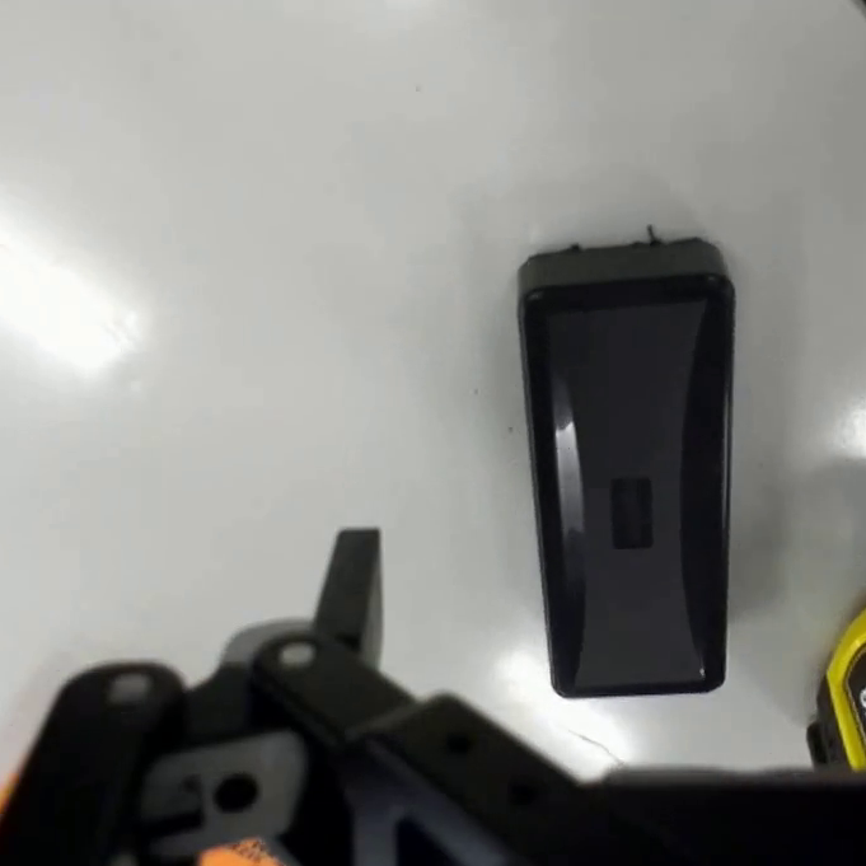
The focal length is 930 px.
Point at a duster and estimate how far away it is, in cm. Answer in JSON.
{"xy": [631, 472], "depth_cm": 22.9}
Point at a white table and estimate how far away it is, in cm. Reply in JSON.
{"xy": [205, 319], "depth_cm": 24.7}
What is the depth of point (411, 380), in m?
0.250
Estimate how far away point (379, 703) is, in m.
0.100
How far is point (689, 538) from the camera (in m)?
0.237
